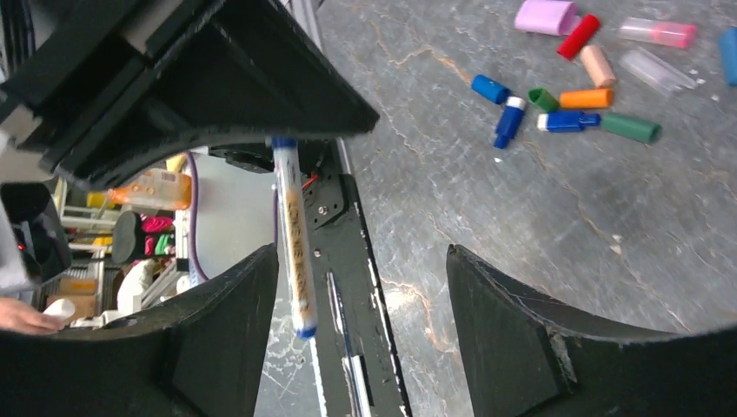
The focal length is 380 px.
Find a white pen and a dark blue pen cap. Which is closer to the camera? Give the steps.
White pen: pixel (293, 223), depth ≈ 17.1 cm
Dark blue pen cap: pixel (484, 86), depth ≈ 31.6 cm
Compare the depths: 17.1 < 31.6
Closer to the camera: white pen
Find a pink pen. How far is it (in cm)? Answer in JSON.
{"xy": [668, 34], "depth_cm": 23.1}
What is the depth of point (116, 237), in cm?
223.7
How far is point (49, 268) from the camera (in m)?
0.159
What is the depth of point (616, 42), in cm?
25.9
